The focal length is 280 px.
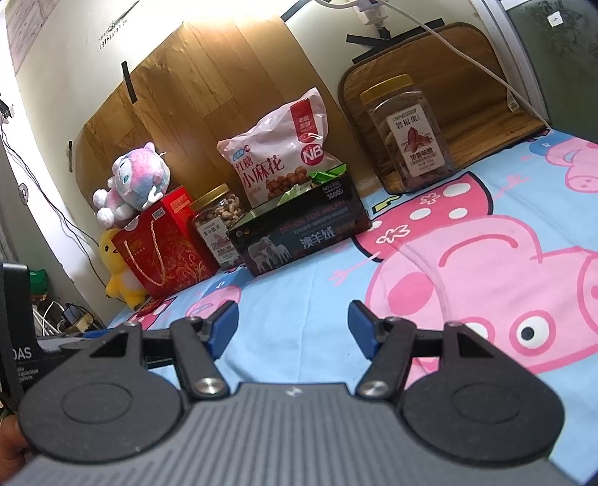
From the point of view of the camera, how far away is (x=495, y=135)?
378 millimetres

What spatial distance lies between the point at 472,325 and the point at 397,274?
3.93 inches

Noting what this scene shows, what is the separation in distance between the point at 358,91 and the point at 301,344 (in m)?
0.462

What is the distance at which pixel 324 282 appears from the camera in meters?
0.309

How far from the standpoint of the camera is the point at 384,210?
1.314 ft

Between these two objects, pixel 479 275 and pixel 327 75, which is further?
pixel 327 75

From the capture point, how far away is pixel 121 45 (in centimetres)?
48.9

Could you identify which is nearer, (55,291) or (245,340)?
(245,340)

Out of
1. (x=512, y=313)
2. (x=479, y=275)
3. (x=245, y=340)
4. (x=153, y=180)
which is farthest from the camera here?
(x=153, y=180)

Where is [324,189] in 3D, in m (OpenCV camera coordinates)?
(0.043, -0.066, 0.359)

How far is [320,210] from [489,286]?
243 millimetres

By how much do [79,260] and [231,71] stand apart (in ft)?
2.513

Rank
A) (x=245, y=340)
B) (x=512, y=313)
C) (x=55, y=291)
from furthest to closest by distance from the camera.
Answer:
(x=55, y=291) > (x=245, y=340) > (x=512, y=313)

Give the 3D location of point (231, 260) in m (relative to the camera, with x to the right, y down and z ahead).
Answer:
(-0.120, 0.041, 0.545)

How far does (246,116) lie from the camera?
0.539 metres

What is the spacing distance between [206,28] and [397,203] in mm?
533

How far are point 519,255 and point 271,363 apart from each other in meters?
0.233

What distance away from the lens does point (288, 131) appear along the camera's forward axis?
50.2 cm

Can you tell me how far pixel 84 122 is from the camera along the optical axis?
0.598 metres

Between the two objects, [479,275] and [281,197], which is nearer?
[479,275]

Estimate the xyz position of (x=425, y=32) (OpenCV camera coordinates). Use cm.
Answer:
(26.5, -41.2, 39.0)

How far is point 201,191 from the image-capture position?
2.091ft

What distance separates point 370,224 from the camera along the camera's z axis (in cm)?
37.1
